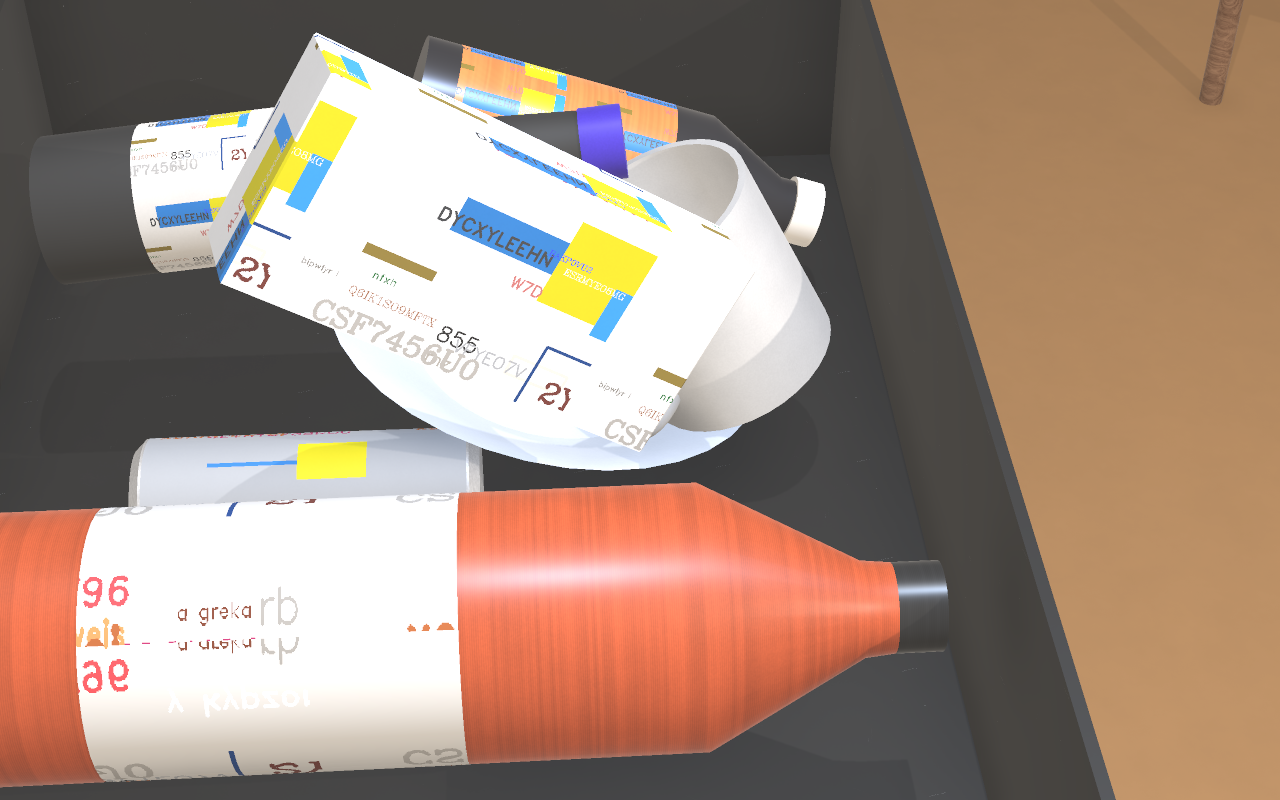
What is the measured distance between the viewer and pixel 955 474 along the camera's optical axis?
2.432ft

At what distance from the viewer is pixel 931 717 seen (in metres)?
0.735

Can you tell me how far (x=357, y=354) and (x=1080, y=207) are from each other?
5.464 ft

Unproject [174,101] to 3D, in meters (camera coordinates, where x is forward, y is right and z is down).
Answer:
(0.986, -0.230, -0.148)

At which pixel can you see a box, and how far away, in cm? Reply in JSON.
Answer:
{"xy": [473, 248], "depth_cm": 67.0}

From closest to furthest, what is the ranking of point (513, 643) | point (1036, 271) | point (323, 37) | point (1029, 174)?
1. point (513, 643)
2. point (323, 37)
3. point (1036, 271)
4. point (1029, 174)

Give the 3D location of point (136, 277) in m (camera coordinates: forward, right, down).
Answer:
(0.945, -0.239, -0.058)

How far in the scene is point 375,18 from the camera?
0.964 meters

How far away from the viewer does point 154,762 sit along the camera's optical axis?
0.618 meters

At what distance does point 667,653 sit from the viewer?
608 millimetres

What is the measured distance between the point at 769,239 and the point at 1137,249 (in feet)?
5.148

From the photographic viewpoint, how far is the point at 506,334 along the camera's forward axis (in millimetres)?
689

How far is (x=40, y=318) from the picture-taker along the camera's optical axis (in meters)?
0.920

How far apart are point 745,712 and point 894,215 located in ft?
0.963

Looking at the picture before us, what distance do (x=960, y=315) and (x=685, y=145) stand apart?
0.141m

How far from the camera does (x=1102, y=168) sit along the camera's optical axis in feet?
7.810

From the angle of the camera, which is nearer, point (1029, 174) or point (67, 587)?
point (67, 587)
